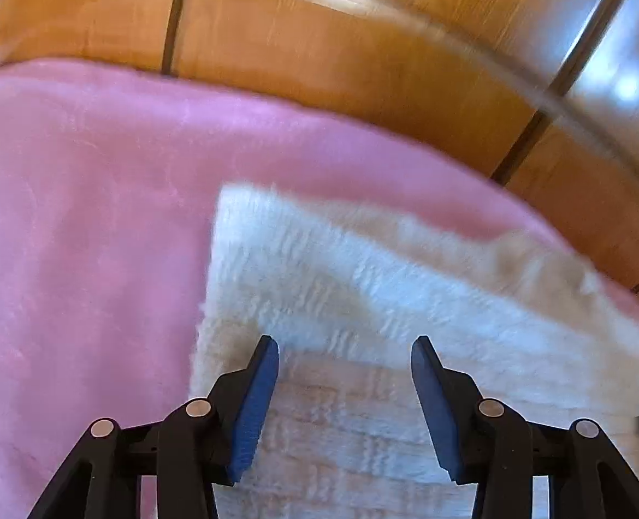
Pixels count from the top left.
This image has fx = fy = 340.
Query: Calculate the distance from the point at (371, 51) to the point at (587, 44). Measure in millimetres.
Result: approximately 220 millimetres
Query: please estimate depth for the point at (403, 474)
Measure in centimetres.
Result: approximately 9.8 centimetres
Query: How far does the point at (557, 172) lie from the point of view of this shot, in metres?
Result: approximately 0.296 metres
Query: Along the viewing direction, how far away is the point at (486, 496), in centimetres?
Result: approximately 4.6 centimetres
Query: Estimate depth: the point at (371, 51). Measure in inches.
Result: approximately 10.2 inches
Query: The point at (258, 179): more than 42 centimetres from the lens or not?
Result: no
